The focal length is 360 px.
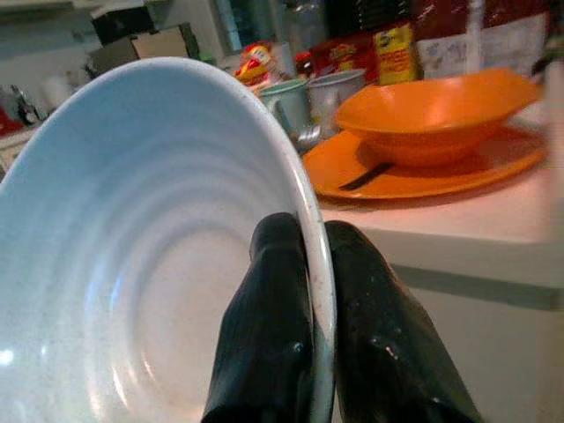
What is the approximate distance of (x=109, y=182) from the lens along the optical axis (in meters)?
0.148

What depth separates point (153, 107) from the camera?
12.5cm

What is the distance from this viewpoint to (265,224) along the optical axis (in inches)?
3.18

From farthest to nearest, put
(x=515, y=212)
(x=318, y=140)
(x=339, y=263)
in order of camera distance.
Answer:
1. (x=318, y=140)
2. (x=515, y=212)
3. (x=339, y=263)

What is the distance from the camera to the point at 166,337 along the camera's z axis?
0.136m

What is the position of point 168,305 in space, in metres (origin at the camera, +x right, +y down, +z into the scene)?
(-0.044, 0.038, 0.140)

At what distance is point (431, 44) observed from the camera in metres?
0.528

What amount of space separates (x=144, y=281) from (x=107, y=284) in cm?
1.7

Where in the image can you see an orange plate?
[414, 172]

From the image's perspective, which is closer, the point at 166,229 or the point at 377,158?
the point at 166,229

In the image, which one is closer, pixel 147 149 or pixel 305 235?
pixel 305 235

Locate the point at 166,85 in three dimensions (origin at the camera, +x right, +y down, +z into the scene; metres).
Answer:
(-0.036, -0.038, 0.113)

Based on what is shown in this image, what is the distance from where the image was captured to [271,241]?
74mm

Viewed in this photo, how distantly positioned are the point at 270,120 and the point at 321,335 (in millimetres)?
47

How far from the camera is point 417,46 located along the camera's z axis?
0.544m

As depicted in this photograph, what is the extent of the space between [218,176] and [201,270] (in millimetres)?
36

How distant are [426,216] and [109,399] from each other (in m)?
0.235

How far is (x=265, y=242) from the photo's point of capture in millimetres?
75
